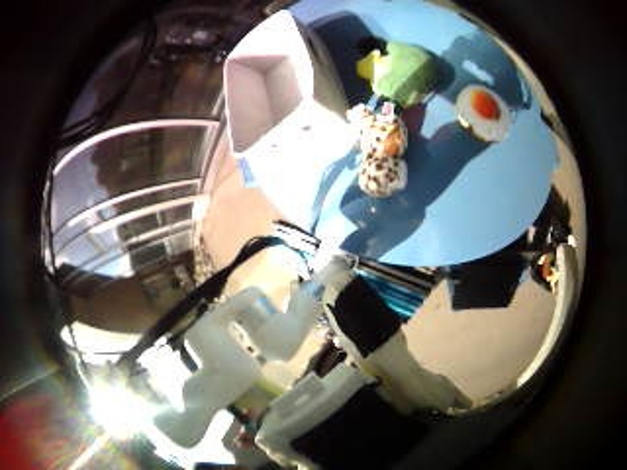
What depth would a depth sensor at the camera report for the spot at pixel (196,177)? 1954 mm
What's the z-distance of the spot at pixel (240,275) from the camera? 2646 mm
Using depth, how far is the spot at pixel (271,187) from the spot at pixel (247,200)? 1525 mm
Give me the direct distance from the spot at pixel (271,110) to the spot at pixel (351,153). 288 mm
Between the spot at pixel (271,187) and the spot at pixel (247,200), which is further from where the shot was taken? the spot at pixel (247,200)
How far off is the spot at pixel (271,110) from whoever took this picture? 358 mm
